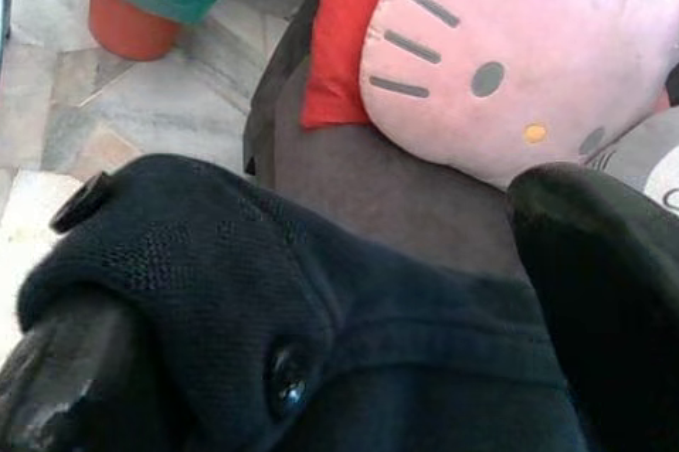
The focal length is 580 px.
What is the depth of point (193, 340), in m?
0.06
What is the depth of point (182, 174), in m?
0.08
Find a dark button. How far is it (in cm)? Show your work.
Location: (87, 200)
Endpoints: (56, 231), (109, 178)
Span in the image = sqrt((109 - 56)**2 + (231 - 178)**2) = 75 px
Physical span ~ 1.0 cm
Distance from the camera = focal length * physical span / span in the image = 580 * 1.0 / 75 = 7.7 cm
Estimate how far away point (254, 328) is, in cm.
7.0
